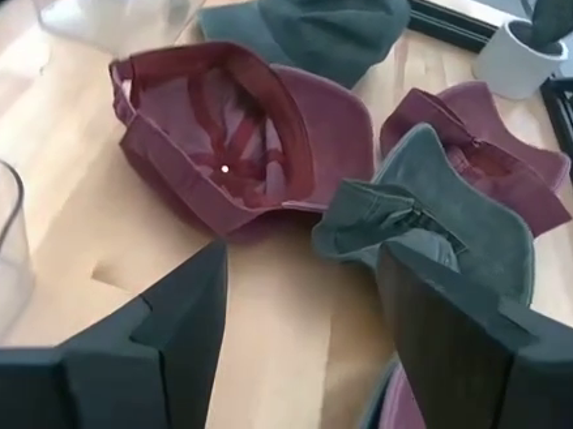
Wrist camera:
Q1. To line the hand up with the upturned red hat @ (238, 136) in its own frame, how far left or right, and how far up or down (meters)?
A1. 0.027 meters left, then 0.037 meters down

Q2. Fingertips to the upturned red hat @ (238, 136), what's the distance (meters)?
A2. about 0.320 meters

